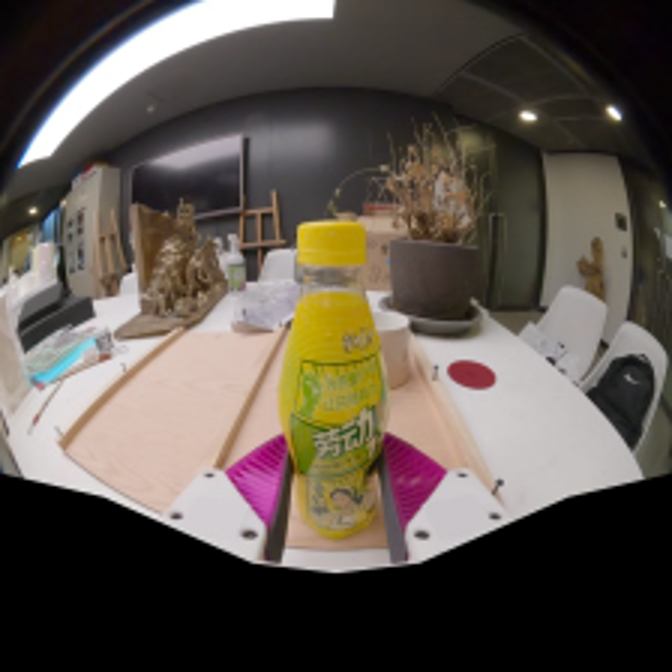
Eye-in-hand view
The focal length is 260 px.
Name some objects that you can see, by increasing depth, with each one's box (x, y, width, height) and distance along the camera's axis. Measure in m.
- wooden board: [60, 333, 432, 216]; 0.346 m
- beige cup: [372, 312, 39, 78]; 0.348 m
- red round coaster: [447, 360, 48, 30]; 0.415 m
- gray plant pot: [390, 240, 90, 81]; 0.532 m
- bronze sculpture: [114, 201, 114, 138]; 0.720 m
- clear pump bottle: [225, 234, 21, 57]; 0.887 m
- white chair: [120, 273, 18, 21]; 1.534 m
- white chair: [258, 249, 39, 33]; 1.911 m
- wall-mounted television: [132, 135, 111, 84]; 2.081 m
- wooden easel: [240, 189, 45, 84]; 2.361 m

